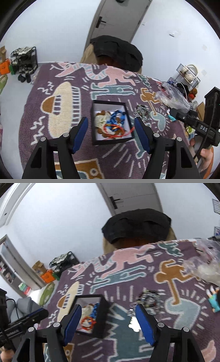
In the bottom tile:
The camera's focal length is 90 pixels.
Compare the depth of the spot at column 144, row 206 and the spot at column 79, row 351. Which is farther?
spot at column 144, row 206
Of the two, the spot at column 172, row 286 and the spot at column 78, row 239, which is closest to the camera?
spot at column 172, row 286
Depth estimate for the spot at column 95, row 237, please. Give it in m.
1.64
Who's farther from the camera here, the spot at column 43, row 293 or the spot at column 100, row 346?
spot at column 43, row 293
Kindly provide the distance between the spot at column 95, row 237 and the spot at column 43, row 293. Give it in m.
1.95
